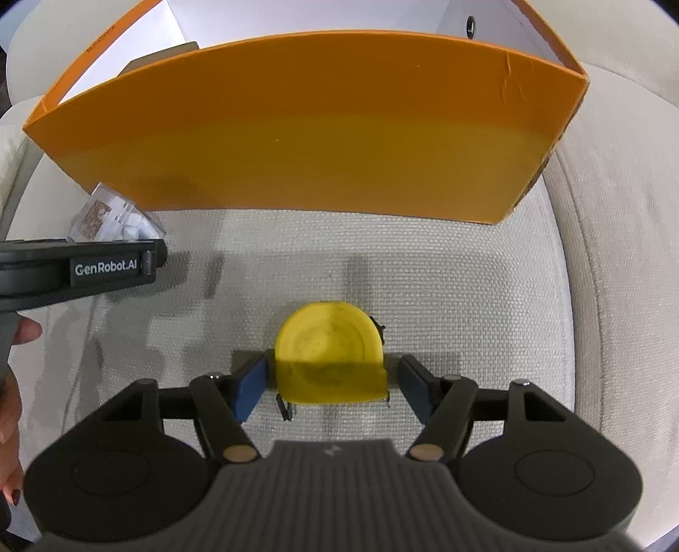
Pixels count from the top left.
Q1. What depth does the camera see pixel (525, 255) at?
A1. 0.172 m or so.

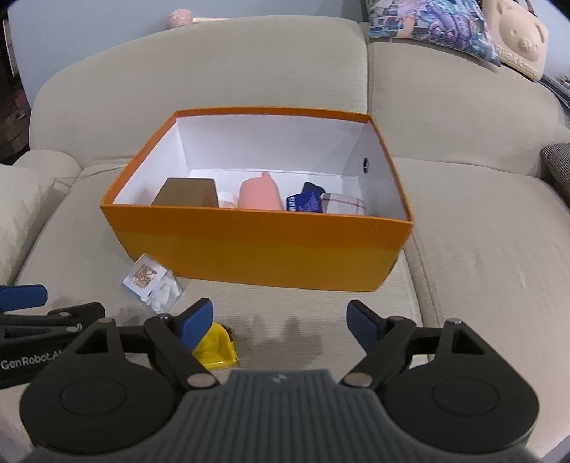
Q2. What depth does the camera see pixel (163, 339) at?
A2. 0.075 m or so.

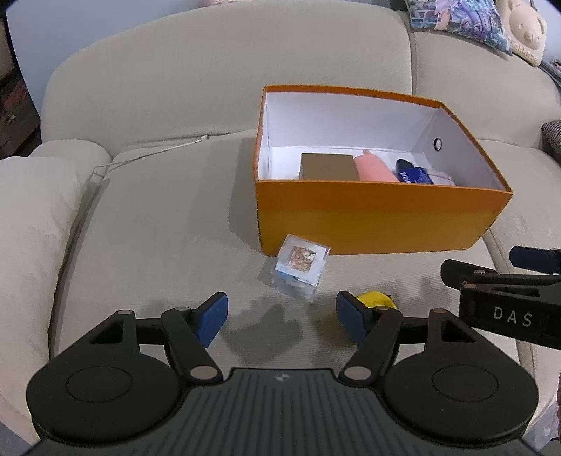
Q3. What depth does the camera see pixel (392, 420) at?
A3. 0.042 m or so.

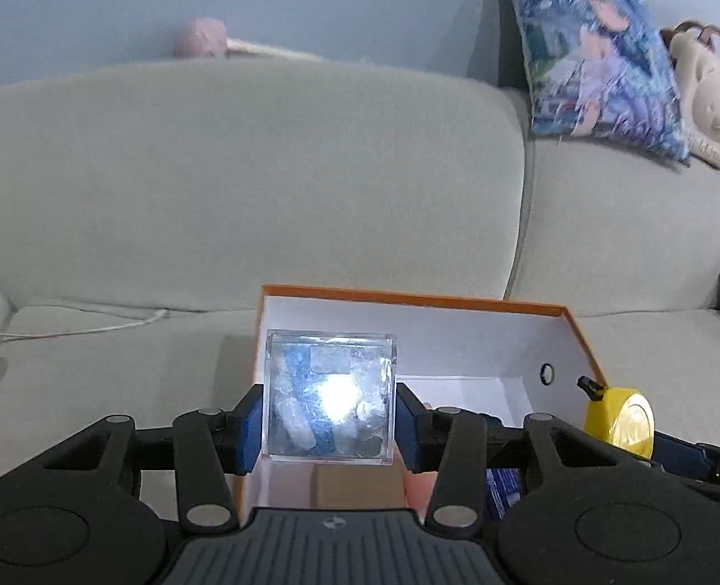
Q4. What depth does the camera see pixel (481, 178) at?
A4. 0.499 m or so.

